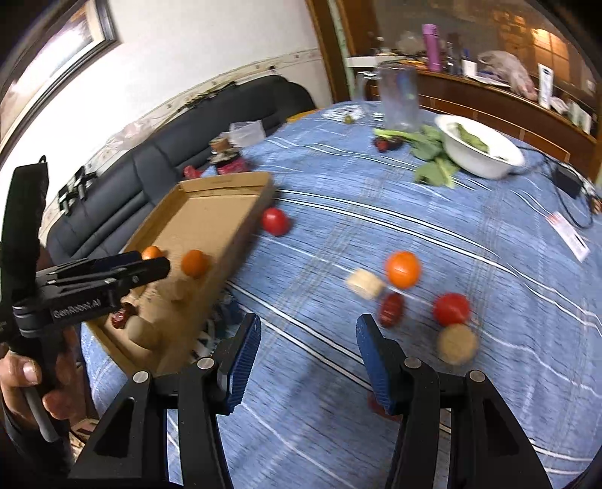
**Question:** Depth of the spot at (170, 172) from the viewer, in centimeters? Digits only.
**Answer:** 95.0

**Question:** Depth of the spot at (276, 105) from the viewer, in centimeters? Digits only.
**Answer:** 109.3

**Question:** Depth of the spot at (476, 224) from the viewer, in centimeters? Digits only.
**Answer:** 21.3

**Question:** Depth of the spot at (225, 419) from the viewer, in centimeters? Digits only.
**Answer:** 15.0

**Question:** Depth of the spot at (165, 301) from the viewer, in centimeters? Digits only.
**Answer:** 24.3

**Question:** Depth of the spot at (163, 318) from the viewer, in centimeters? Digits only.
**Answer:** 22.7

